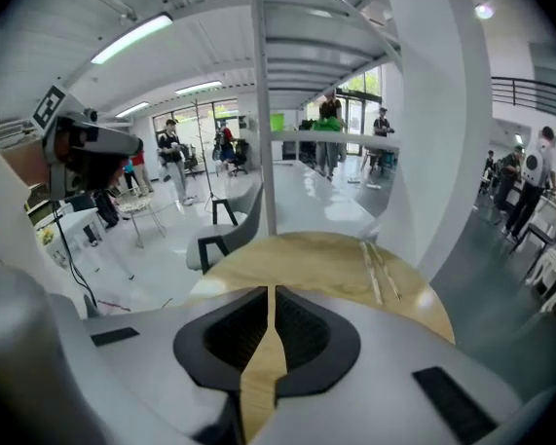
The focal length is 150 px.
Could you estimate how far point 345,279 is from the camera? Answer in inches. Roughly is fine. 13
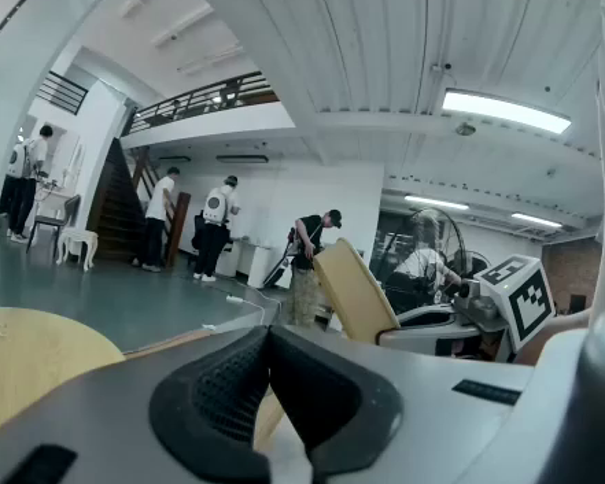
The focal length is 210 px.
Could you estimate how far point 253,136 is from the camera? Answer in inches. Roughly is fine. 120
